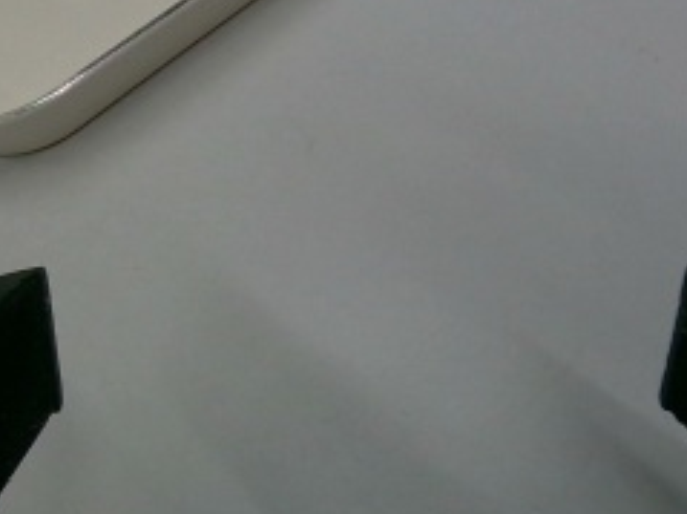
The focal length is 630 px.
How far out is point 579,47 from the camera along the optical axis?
167 mm

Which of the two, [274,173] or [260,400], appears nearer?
[260,400]

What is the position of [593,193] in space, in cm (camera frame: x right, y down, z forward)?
(5.5, -1.4, 14.1)

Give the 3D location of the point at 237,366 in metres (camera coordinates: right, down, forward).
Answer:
(-0.021, 0.022, 0.124)

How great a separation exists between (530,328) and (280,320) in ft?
0.163

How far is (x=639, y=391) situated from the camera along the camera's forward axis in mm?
117

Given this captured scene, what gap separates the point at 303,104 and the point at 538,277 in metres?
0.074

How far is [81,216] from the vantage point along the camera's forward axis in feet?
0.484

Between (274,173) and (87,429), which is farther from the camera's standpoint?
(274,173)

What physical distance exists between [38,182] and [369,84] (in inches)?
3.52

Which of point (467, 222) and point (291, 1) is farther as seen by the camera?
point (291, 1)

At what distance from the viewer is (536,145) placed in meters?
0.150

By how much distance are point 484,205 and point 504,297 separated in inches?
0.92

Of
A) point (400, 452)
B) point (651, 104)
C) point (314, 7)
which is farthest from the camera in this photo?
point (314, 7)

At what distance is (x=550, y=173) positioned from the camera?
0.145 m

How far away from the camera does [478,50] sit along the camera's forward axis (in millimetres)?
169

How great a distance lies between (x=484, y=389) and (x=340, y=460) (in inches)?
1.18

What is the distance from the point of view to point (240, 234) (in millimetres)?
142

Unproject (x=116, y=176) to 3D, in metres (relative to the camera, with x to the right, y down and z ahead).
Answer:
(-0.057, -0.020, 0.154)

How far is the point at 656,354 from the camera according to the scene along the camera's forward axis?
0.396 ft

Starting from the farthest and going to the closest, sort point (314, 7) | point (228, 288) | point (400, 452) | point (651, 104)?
1. point (314, 7)
2. point (651, 104)
3. point (228, 288)
4. point (400, 452)

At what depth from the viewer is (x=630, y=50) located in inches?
6.48
